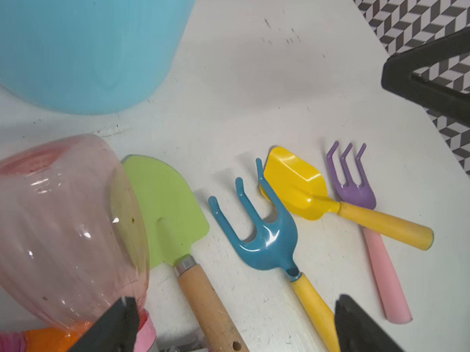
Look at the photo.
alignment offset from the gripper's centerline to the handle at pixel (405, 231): Right by 20 centimetres / down by 11 centimetres
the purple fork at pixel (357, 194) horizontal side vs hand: Right
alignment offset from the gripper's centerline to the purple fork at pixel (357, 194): Right by 19 centimetres / down by 11 centimetres
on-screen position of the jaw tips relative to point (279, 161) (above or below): Below
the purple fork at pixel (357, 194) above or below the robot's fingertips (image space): Above
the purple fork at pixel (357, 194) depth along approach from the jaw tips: 22 centimetres
